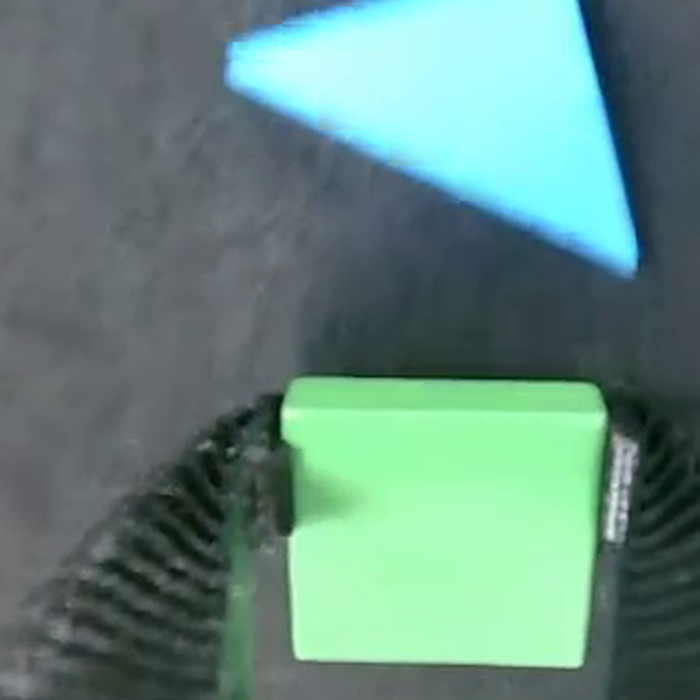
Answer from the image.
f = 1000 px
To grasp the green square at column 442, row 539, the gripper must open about 3.7 centimetres.
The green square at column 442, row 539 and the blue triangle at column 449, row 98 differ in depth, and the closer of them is the blue triangle.
